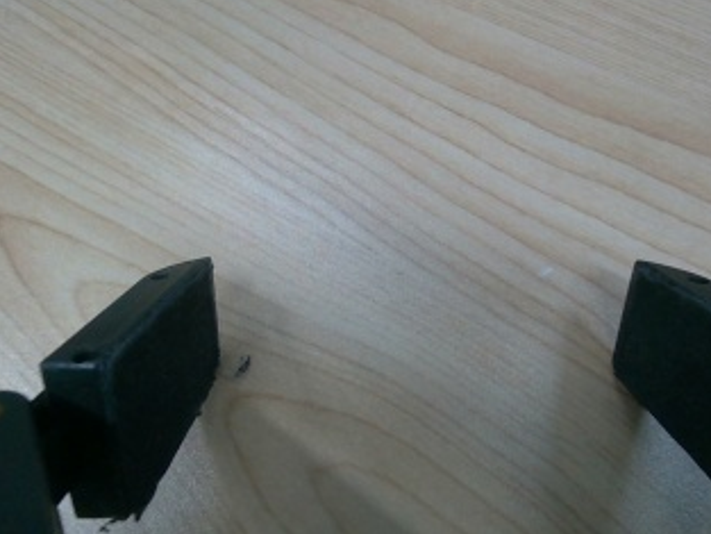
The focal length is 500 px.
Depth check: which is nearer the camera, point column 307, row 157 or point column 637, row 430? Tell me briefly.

Pretty sure it's point column 637, row 430.

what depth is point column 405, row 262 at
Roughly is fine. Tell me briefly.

Maybe 11 centimetres.

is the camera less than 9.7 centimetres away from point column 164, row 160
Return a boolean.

False

